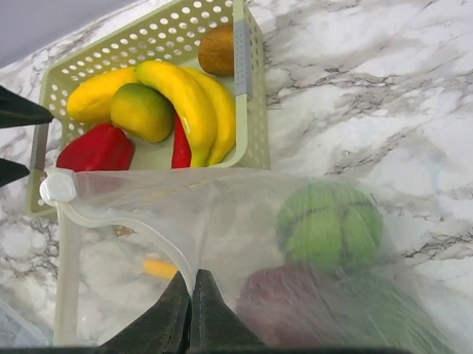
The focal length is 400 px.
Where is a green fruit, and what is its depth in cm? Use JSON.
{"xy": [328, 224], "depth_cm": 32.8}
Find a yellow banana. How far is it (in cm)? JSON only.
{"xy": [160, 75], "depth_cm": 42.9}
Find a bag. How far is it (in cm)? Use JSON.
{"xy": [299, 254], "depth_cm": 32.7}
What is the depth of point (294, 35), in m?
0.44
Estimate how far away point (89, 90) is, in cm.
50.6
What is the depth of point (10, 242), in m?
0.62
